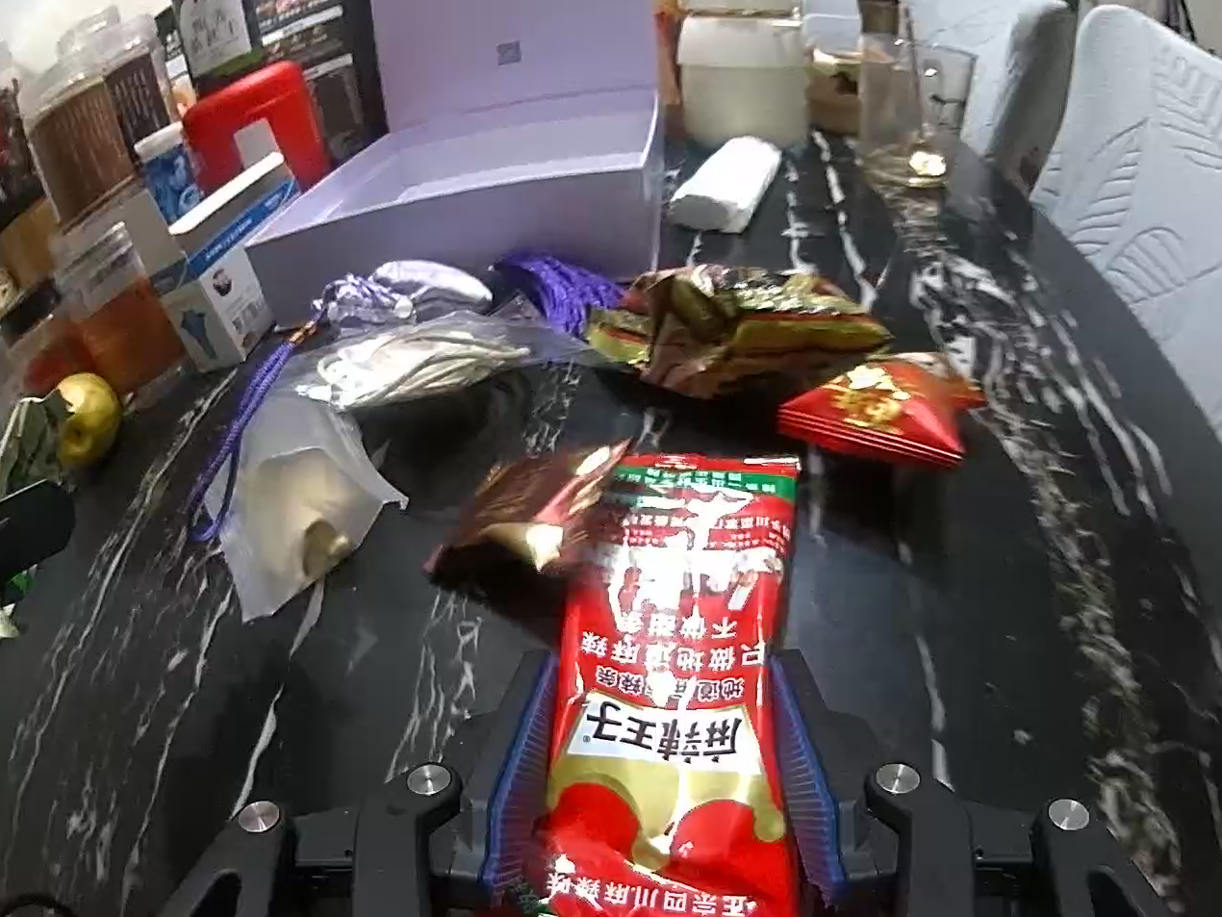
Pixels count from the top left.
<question>In which horizontal direction must the lilac pouch be translated to be centred in the frame?</question>
<answer>Right</answer>
<question>Is the long red snack packet @ <676, 718> positioned on the right or on the left of the small red packet @ <878, 410>, as seen in the image?</question>
<answer>Left</answer>
<question>From the camera's point of view, does the crumpled foil packet @ <744, 323> need to move closer or farther to get to the white pot @ <744, 83>?</question>
<answer>Farther</answer>
<question>Which way, up or down in the image, would the long red snack packet @ <676, 718> have to slide to end up at the lilac pouch?</question>
<answer>Up</answer>
